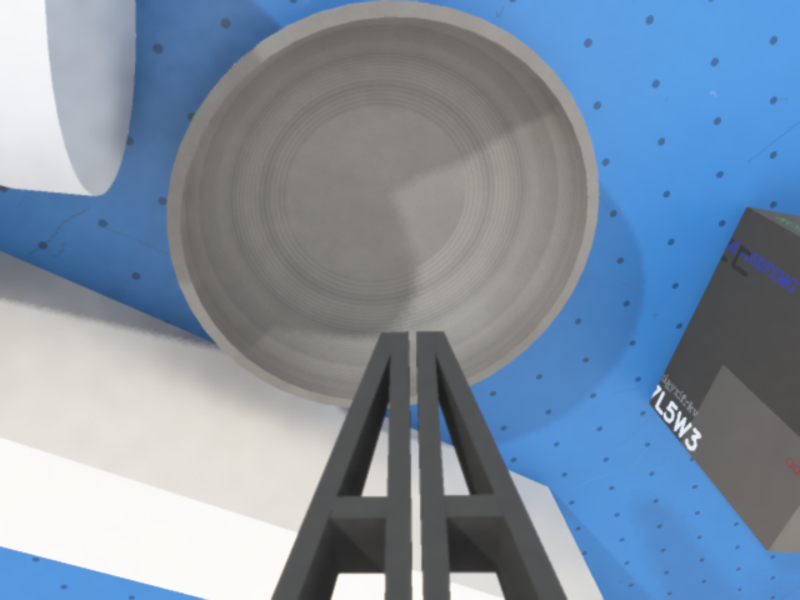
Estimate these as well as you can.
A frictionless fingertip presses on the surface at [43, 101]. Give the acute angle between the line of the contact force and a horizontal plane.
~75 degrees

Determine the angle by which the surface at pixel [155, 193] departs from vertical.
~90 degrees

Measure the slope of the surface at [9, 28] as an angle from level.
~5 degrees

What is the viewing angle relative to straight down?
~31 degrees

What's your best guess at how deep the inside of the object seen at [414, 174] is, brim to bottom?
~2.8 centimetres

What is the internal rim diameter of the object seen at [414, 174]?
~9.8 centimetres

